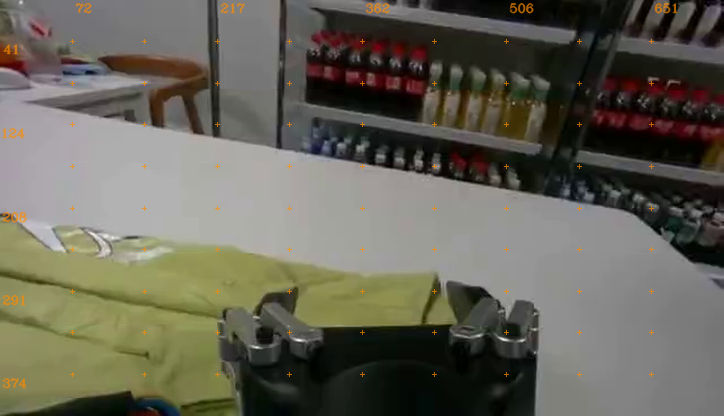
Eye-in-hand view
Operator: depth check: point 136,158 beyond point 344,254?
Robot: yes
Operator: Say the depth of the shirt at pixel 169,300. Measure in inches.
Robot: roughly 12.2 in
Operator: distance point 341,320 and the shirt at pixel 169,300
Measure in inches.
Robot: roughly 5.7 in
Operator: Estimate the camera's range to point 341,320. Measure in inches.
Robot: roughly 12.4 in
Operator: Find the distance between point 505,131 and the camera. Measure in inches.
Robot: roughly 51.7 in
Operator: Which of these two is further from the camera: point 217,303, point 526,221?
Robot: point 526,221
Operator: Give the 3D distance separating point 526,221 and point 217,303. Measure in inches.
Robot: roughly 17.2 in
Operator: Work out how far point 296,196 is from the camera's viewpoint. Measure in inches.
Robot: roughly 20.6 in
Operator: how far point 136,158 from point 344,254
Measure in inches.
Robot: roughly 15.3 in
